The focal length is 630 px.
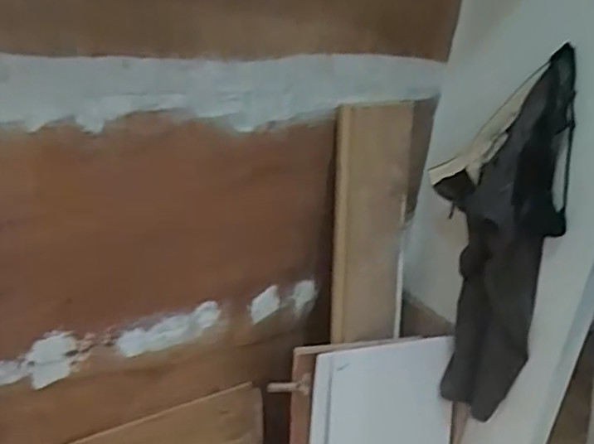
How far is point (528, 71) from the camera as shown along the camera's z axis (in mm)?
1410

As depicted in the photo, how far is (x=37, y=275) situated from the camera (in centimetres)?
125.8

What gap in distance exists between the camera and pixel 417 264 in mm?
1762

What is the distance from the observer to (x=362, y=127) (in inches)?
60.01

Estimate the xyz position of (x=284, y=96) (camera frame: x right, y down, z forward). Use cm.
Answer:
(-2.5, -26.4, 132.5)

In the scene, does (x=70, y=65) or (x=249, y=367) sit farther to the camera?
(x=249, y=367)

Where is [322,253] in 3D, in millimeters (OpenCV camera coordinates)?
(69, 85, 1723)

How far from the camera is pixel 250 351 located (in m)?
1.772

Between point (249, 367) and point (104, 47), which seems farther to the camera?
point (249, 367)

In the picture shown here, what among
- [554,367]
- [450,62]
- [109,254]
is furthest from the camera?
[554,367]

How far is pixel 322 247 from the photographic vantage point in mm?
1714

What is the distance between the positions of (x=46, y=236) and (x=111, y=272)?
195 mm

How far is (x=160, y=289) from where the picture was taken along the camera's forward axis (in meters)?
1.475

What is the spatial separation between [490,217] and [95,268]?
92.2 cm

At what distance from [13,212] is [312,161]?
66.9 centimetres

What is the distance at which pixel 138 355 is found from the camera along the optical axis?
1.546 m

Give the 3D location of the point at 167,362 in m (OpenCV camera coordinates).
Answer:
(-0.330, 0.357, 1.603)

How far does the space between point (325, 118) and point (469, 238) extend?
0.509 metres

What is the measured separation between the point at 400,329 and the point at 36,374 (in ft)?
3.294

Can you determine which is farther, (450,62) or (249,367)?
(249,367)

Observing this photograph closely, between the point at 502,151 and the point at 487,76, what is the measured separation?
7.26 inches

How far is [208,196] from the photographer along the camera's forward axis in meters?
1.409

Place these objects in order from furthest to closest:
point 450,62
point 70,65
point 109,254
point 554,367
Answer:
1. point 554,367
2. point 450,62
3. point 109,254
4. point 70,65
